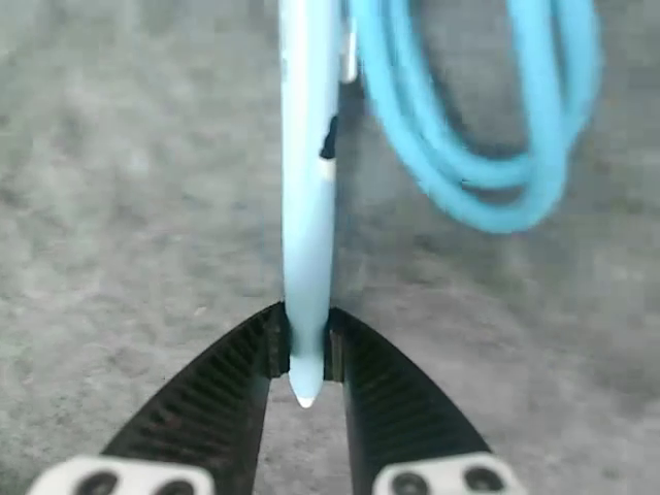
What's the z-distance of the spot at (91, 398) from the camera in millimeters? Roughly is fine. 148 millimetres
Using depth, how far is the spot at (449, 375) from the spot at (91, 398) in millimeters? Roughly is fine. 112 millimetres
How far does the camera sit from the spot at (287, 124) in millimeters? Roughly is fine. 89 millimetres
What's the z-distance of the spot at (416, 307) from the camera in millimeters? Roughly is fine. 125 millimetres
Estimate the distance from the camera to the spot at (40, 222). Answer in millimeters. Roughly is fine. 116 millimetres
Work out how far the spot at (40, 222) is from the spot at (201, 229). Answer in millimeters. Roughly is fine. 40 millimetres
